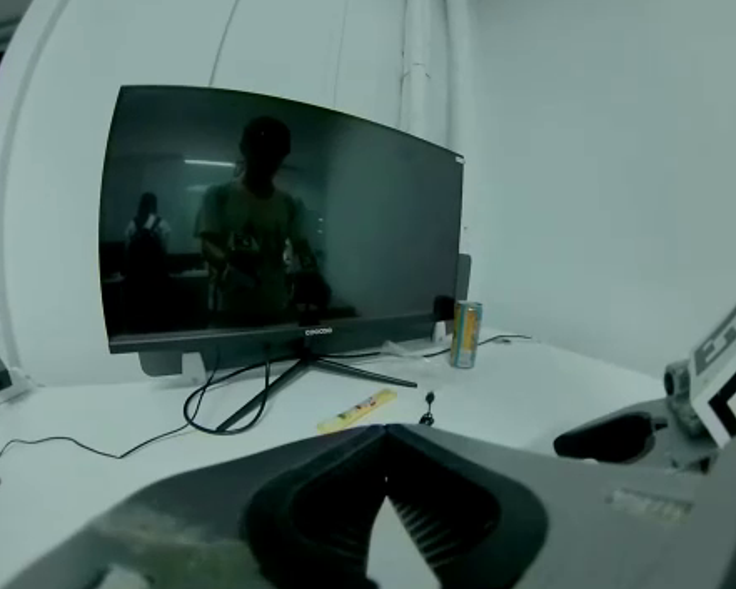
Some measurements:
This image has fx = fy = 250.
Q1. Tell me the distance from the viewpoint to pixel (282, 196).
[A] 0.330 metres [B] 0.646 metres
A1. A

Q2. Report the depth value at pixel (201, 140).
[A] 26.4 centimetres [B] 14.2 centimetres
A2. A

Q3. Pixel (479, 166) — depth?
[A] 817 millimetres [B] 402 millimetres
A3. A

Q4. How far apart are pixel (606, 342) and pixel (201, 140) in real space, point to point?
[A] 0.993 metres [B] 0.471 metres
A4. A

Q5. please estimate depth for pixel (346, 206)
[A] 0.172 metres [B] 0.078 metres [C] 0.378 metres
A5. C

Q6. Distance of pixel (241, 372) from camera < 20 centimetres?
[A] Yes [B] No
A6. B

